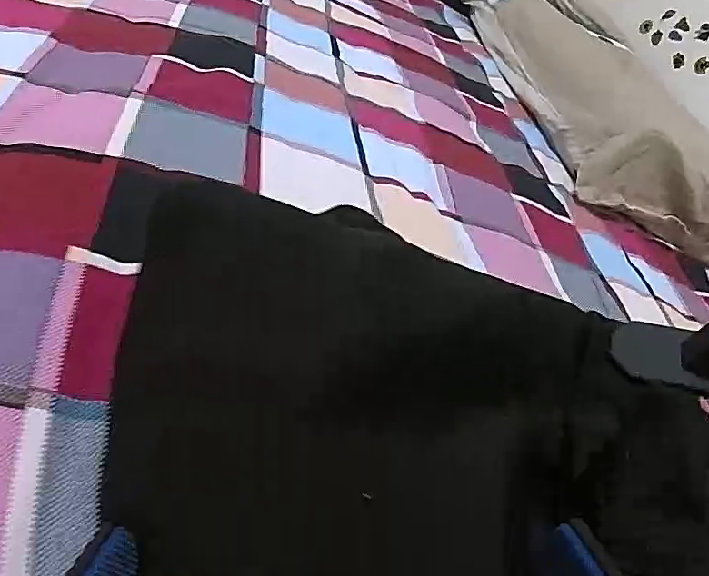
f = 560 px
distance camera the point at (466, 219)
34.1 cm.

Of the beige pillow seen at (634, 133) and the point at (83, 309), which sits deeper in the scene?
The beige pillow seen at (634, 133).

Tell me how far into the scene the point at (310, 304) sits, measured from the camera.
15.4 cm.

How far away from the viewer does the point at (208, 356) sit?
14.4 cm.

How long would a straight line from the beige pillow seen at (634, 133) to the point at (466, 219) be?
25.7 cm.

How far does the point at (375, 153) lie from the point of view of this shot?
34.1 cm.

